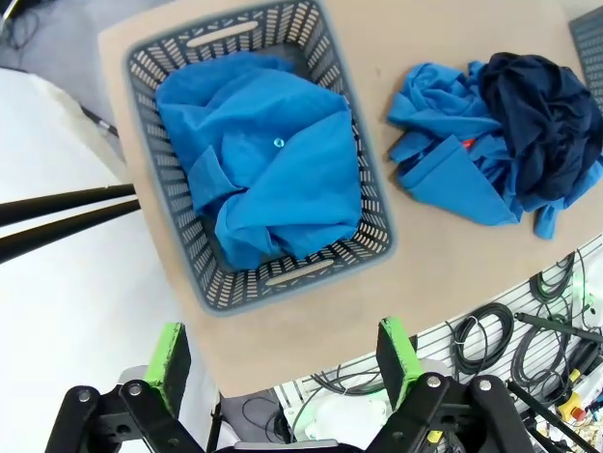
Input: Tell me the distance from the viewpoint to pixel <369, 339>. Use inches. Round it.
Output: About 21 in.
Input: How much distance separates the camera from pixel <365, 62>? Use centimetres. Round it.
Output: About 46 cm.
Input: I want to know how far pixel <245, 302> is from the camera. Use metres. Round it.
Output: About 0.37 m.
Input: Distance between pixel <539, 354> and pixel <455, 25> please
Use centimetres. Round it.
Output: About 86 cm.
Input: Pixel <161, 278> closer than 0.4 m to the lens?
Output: No.
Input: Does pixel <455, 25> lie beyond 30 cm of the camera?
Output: Yes.
